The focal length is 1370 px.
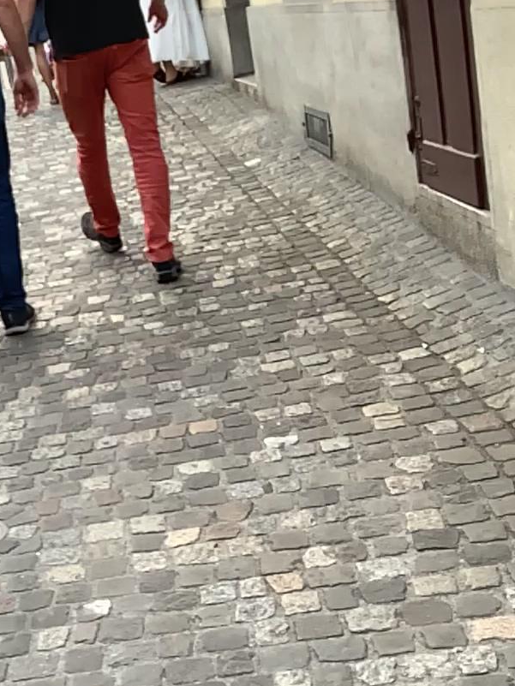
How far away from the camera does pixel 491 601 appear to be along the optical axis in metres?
2.83

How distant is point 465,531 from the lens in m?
3.13

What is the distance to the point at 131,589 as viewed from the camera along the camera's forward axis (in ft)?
10.1

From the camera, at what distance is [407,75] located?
17.0 ft

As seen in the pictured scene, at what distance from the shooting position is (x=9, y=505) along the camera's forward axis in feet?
11.9

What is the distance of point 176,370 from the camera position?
4.53 meters

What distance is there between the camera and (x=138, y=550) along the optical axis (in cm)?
326
